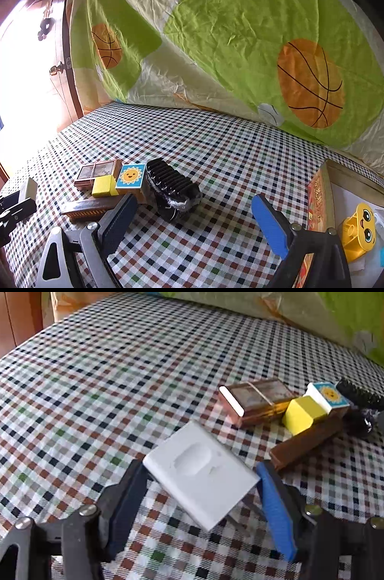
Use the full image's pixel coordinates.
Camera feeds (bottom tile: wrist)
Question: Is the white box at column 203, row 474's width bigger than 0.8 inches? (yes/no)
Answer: yes

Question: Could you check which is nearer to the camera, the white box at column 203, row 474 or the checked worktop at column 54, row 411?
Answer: the white box

